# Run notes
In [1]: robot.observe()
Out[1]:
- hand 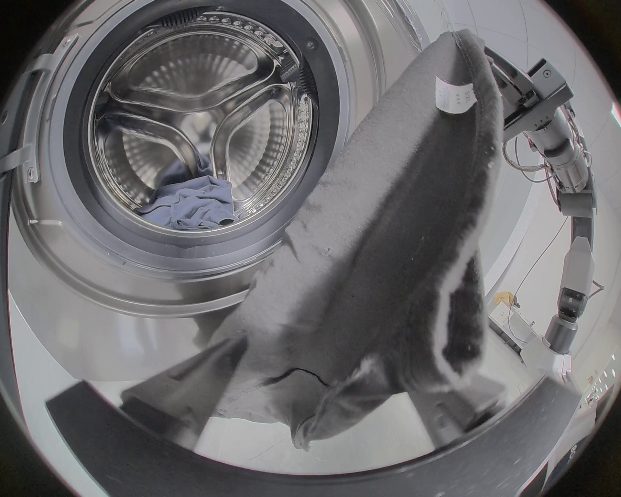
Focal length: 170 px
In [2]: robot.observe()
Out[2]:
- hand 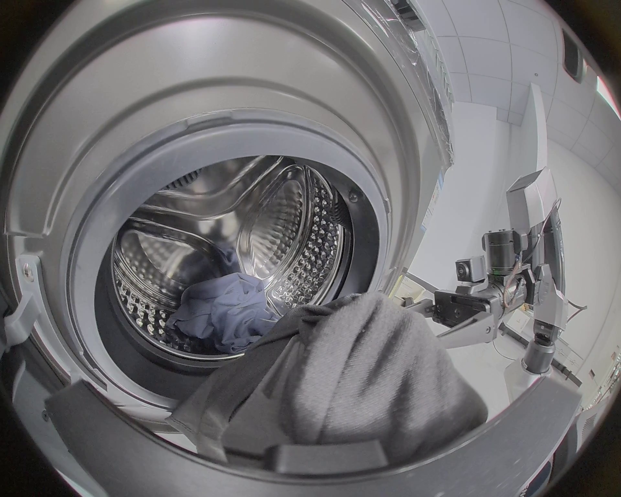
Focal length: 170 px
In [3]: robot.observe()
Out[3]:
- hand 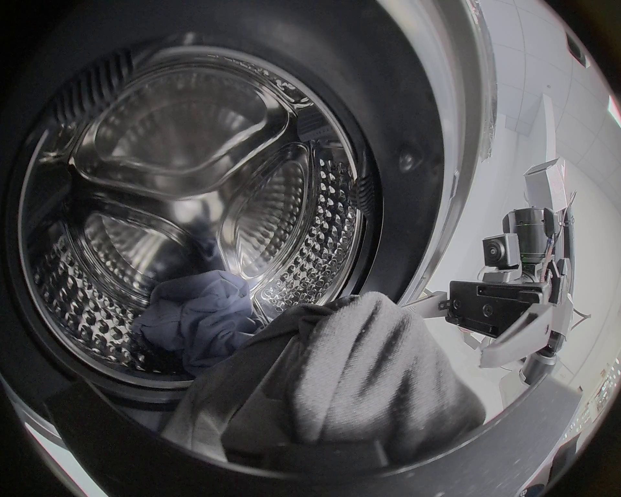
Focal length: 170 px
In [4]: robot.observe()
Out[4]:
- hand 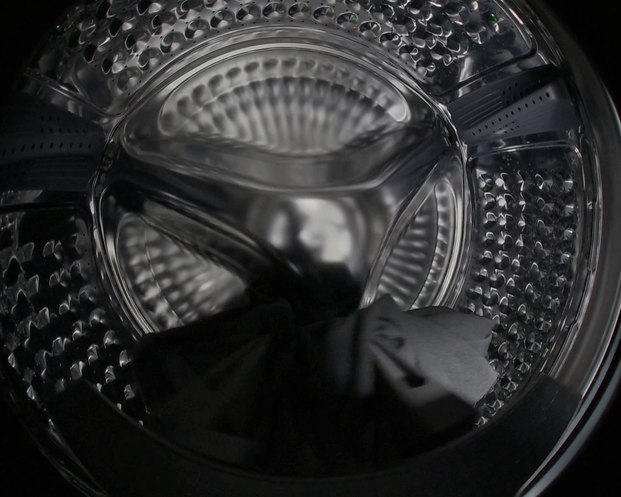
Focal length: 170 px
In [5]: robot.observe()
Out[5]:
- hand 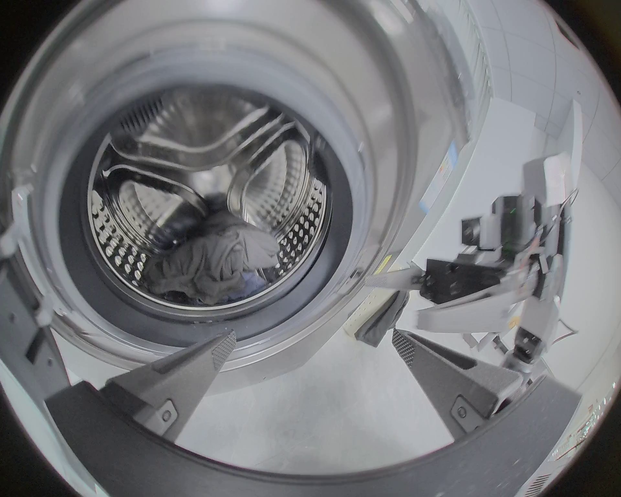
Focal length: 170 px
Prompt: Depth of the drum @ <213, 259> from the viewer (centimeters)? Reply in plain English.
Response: That's 26.4 cm.

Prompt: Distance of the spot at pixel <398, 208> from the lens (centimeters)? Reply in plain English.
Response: The spot at pixel <398, 208> sits about 20.6 cm away.

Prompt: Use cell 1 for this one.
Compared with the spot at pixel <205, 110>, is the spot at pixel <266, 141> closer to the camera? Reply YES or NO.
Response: NO

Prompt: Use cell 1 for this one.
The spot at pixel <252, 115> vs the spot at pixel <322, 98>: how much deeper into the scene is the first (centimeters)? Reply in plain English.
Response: Around 16.9 cm, I think.

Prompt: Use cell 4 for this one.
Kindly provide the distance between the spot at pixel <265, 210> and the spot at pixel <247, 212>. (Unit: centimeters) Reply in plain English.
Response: Roughly 1.4 cm in a straight line.

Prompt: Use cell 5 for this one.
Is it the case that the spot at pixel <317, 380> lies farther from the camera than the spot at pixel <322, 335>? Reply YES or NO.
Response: YES

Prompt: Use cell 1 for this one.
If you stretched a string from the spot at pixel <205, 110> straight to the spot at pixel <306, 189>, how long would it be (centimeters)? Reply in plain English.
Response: Approximately 30.4 cm.

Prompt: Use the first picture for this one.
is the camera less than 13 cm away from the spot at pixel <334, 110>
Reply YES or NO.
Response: NO

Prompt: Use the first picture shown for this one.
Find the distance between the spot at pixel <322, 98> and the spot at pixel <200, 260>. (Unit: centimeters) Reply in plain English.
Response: I get 25.7 cm.

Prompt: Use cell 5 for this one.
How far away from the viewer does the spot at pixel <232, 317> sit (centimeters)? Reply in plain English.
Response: About 26.2 cm.

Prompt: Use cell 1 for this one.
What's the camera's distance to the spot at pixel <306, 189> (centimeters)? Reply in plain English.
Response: Estimated at 23.8 cm.

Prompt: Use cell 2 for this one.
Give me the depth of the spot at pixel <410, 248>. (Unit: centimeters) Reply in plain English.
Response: Its depth is about 27.0 cm.

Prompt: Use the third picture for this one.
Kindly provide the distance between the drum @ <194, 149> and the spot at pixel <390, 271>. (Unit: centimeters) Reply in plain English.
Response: 31.8 cm or so.

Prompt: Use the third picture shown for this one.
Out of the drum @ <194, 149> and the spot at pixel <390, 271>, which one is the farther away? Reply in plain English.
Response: The more distant is the drum @ <194, 149>.

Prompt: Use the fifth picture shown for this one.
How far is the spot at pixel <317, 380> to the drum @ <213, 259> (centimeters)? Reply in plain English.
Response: About 53.6 cm.

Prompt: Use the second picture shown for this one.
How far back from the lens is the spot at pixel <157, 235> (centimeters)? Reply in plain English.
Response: 26.9 cm.

